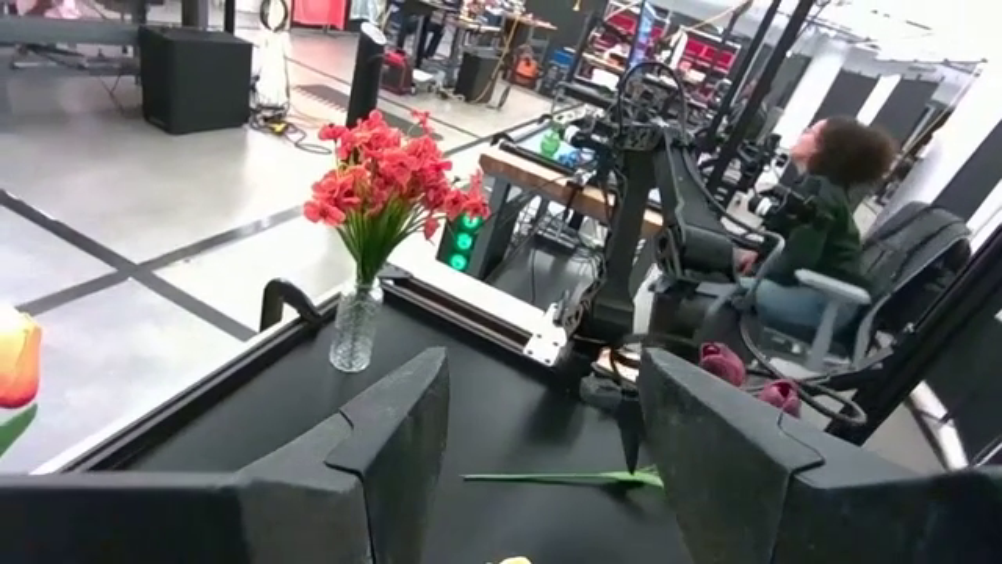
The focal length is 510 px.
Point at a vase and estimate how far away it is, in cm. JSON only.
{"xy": [360, 304], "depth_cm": 64.1}
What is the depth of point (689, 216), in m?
0.555
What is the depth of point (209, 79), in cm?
312.9
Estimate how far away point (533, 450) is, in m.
0.658
